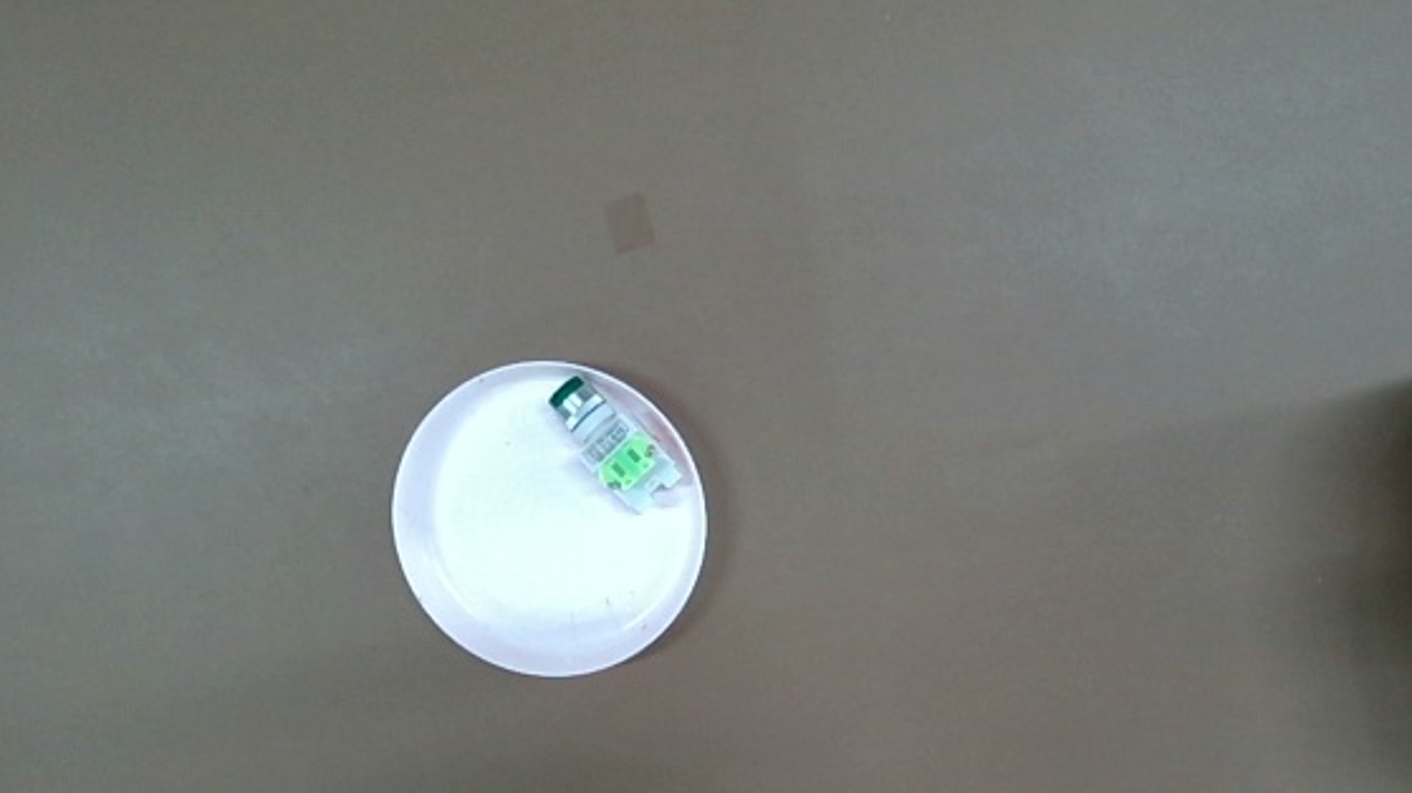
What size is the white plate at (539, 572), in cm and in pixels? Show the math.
True size ≈ 18.4 cm
Opposite edges: (436, 406), (660, 629)
Apparent size = √((660 - 436)² + (629 - 406)²) = 316 px
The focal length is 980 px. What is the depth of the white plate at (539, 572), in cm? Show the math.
Distance from the camera = focal length × true size / apparent size = 980 × 18.4 / 316 = 57.1 cm
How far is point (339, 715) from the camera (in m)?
0.611
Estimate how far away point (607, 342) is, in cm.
57.0
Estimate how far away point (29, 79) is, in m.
0.567
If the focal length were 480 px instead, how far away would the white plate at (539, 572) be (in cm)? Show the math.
Distance from the camera = focal length × true size / apparent size = 480 × 18.4 / 316 = 27.9 cm
